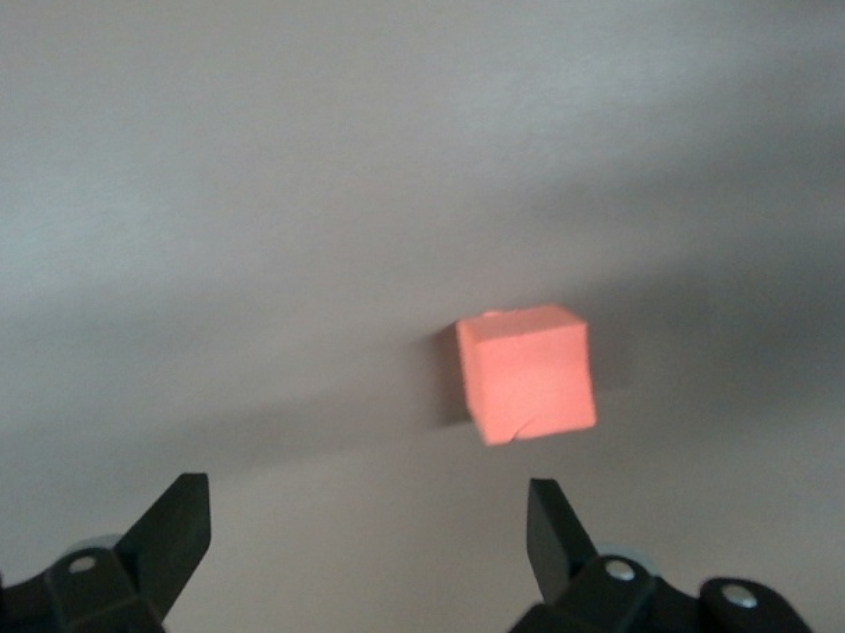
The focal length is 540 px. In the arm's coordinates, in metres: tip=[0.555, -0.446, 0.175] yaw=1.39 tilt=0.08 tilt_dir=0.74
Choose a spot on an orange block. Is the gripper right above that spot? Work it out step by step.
Orange block: at (526, 374)
Going straight down, the gripper lands at: (368, 363)
Error right in the image ≈ 0.086 m
Error up in the image ≈ 0.004 m
Image right, in the arm's axes = (cos(yaw), sin(yaw)) = (cos(1.39), sin(1.39)) = (0.180, 0.984)
Image up, in the arm's axes = (-sin(yaw), cos(yaw)) = (-0.984, 0.180)
Move = error right × image right + error up × image up = 0.086 × (0.180, 0.984) + 0.004 × (-0.984, 0.180) = (0.012, 0.085) m
Target = tip + move = (0.555, -0.446) + (0.012, 0.085) = (0.567, -0.361) m
Distance to move = √(0.012² + 0.085²) = 0.086 m
Lined up (within 0.02 m)? 0.086 ≥ 0.02, so no
